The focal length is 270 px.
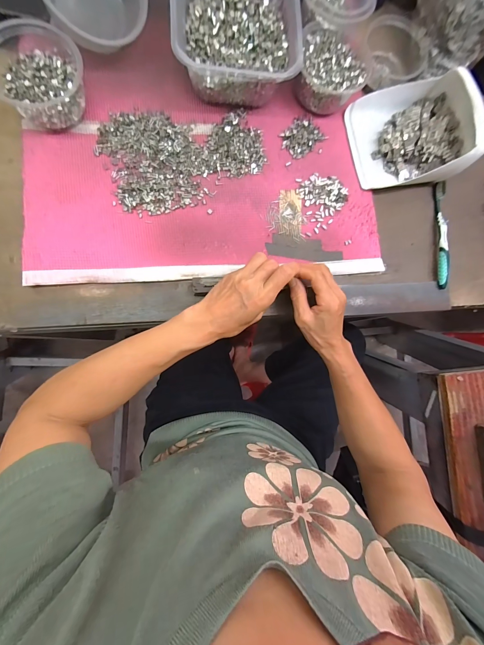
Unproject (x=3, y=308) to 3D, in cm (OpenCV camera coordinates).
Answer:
(-32.2, -1.9, 36.0)

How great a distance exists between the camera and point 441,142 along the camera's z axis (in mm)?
424

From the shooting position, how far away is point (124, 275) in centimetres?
37.8

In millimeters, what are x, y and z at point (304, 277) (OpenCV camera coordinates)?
(83, -60, 354)

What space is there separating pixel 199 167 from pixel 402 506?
1.737ft

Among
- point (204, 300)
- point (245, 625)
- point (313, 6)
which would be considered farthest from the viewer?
point (313, 6)

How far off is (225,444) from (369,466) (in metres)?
0.206

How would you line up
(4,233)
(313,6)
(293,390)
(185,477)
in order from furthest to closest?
(293,390) > (313,6) > (4,233) > (185,477)

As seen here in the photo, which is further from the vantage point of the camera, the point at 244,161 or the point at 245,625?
the point at 244,161

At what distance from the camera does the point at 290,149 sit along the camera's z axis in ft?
1.391

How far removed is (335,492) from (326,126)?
20.77 inches

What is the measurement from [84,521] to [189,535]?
0.270 ft

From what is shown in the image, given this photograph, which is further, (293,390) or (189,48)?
(293,390)

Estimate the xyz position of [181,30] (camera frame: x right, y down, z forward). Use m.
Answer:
(-0.083, -0.402, 0.367)

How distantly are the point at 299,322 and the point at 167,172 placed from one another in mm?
292

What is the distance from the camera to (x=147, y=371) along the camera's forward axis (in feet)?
1.031

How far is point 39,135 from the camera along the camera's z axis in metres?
0.379

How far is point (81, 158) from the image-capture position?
0.381m

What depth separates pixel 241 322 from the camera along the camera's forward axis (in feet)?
1.046

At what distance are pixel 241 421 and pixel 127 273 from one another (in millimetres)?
294

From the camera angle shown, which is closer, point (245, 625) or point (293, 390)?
point (245, 625)

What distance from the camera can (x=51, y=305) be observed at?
1.217 ft

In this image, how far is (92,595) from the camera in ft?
0.536
